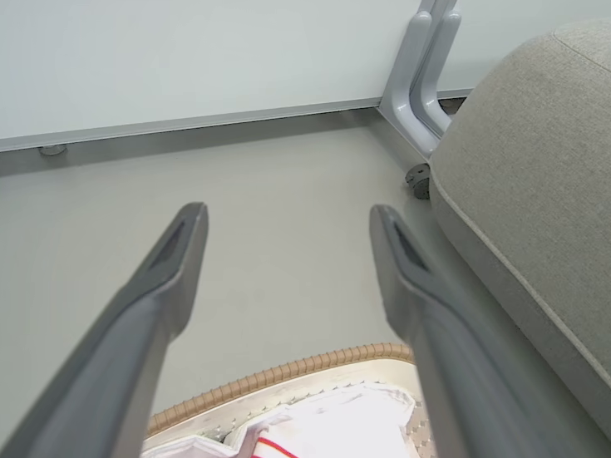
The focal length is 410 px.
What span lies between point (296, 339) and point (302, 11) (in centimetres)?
43.3

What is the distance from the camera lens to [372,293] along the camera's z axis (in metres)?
0.558

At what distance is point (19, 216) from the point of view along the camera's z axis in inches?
20.03

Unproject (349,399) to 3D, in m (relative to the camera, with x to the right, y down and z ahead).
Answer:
(0.037, 0.143, 0.356)

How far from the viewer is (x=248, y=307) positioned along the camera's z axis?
1.659ft

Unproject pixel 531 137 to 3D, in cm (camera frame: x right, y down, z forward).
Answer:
(23.0, -9.4, 42.0)

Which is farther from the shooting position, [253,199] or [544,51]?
[253,199]

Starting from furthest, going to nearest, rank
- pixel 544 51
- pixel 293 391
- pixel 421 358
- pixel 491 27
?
pixel 491 27 > pixel 544 51 > pixel 293 391 > pixel 421 358

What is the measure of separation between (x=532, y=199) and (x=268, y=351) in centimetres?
32.8

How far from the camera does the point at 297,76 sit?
2.026 ft

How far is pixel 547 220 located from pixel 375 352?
232mm

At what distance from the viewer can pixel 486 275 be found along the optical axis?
0.529 metres

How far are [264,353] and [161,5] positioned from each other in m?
0.425

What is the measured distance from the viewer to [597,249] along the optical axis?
0.388m

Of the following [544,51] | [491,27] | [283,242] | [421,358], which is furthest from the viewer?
[491,27]

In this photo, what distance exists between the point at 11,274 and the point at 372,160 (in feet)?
1.885

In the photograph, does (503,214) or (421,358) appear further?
(503,214)

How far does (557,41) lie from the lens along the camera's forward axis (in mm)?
417

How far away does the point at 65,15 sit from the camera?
409mm

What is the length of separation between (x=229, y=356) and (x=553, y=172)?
0.386 metres

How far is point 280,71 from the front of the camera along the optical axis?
0.598 m

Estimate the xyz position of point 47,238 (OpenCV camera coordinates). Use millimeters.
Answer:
(-329, 14, 499)

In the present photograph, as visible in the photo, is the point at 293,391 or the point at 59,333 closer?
the point at 293,391
